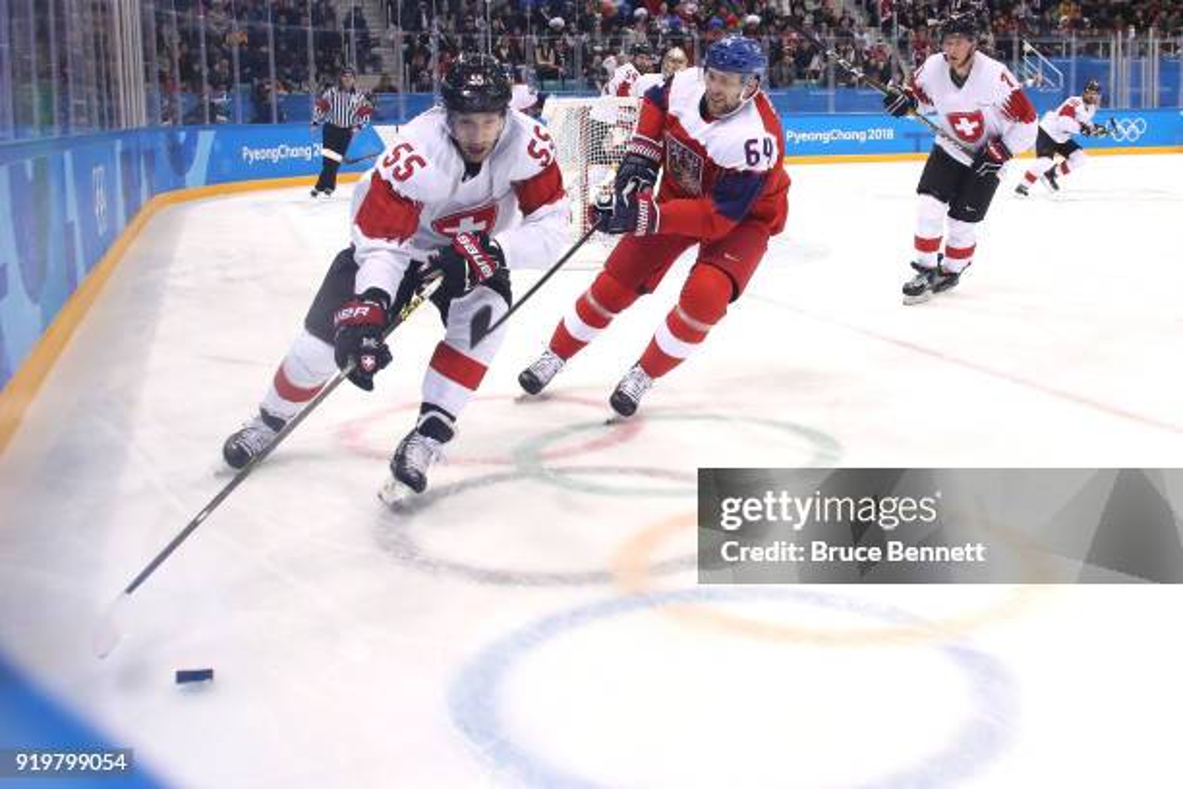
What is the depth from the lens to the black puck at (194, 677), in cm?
180.1
